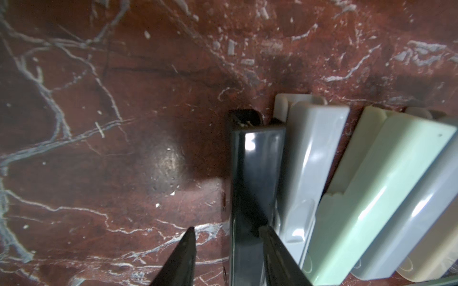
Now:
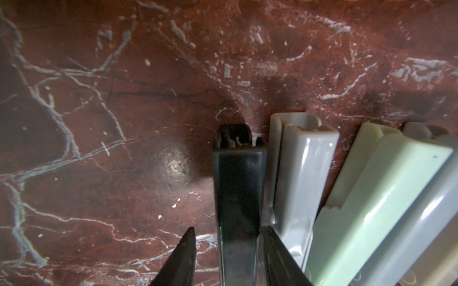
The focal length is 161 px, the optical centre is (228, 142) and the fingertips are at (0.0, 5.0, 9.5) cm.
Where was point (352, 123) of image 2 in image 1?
[355, 107]
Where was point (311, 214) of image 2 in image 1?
[316, 195]
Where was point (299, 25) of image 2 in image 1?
[305, 1]
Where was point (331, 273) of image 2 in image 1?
[331, 264]
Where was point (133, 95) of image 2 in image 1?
[131, 70]
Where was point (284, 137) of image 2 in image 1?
[289, 118]
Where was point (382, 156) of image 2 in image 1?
[388, 136]
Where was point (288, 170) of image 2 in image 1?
[292, 152]
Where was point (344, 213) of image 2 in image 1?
[347, 198]
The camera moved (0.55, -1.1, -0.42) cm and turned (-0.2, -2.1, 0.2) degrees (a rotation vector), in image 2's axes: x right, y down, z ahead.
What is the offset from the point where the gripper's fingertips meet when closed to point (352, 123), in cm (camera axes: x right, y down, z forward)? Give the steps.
Match in image 1: (355, 107)
Lens distortion: small
Without the rotation = (355, 107) rotated by (0.2, 2.1, -0.2) degrees = (365, 105)
Shift in y = 105 - 123 = -18 px
Pixels from centre = 105 - 142 = -37 px
Depth = (focal length * move down - pixels from centre * move ahead) / shift = (161 * (-1.1) - (-37) * (-0.42)) / (-18) = (-177.1 - 15.54) / (-18) = -192.64 / (-18) = 10.7 cm
Right of the camera = (x - centre x) * depth / focal length = (352 - 228) * 10.7 / 161 = 8.2 cm
Down from the camera = (y - centre y) * depth / focal length = (123 - 142) * 10.7 / 161 = -1.3 cm
Offset = (right, down, depth) - fingertips = (8.2, -1.3, 10.7) - (0.0, 5.0, 9.5) = (8.2, -6.3, 1.2) cm
Between the fingers? no
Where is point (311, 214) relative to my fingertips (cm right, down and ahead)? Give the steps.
Match in image 1: (316, 195)
Lens distortion: small
Without the rotation = (316, 195) rotated by (0.2, 2.1, -0.2) degrees = (324, 195)
Shift in y = 195 - 214 = -19 px
Pixels from centre = 195 - 142 = 53 px
Depth = (focal length * move down - pixels from centre * move ahead) / shift = (161 * (-1.1) - 53 * (-0.42)) / (-19) = (-177.1 - (-22.26)) / (-19) = -154.84 / (-19) = 8.1 cm
Right of the camera = (x - centre x) * depth / focal length = (311 - 228) * 8.1 / 161 = 4.2 cm
Down from the camera = (y - centre y) * depth / focal length = (214 - 142) * 8.1 / 161 = 3.6 cm
Offset = (right, down, depth) - fingertips = (4.2, 3.6, 8.1) - (0.0, 5.0, 9.5) = (4.2, -1.4, -1.4) cm
Between the fingers? no
